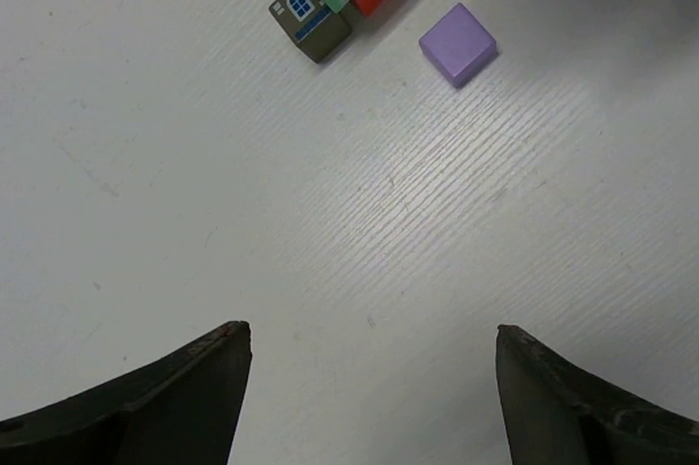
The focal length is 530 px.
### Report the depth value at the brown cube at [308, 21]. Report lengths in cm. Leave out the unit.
27.7

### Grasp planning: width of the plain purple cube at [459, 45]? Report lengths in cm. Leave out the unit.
3.0

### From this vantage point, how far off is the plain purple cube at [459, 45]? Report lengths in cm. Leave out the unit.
27.5

